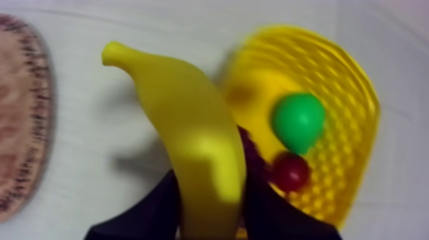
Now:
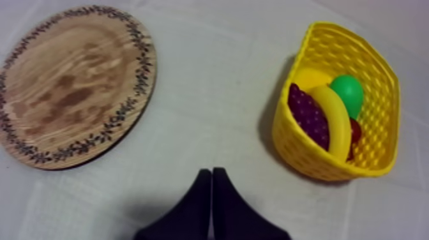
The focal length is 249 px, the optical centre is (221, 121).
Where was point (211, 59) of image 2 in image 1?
[120, 73]
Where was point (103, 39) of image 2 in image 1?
[0, 65]
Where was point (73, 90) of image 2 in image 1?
out of view
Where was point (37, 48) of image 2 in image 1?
out of view
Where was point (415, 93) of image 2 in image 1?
[403, 81]
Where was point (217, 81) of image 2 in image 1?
[128, 106]
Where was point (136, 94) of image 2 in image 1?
[40, 141]
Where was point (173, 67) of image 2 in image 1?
[76, 93]
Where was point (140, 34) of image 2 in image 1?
[35, 52]
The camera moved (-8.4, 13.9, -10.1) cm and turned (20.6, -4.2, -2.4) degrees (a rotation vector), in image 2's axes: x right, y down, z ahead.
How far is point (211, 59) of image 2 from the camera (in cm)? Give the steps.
Match in image 1: (120, 73)
Lens distortion: too large to triangulate
Depth by eye ≈ 38.7 cm
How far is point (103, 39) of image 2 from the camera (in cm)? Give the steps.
Match in image 1: (0, 65)
Lens distortion: too large to triangulate
Depth by eye ≈ 36.7 cm
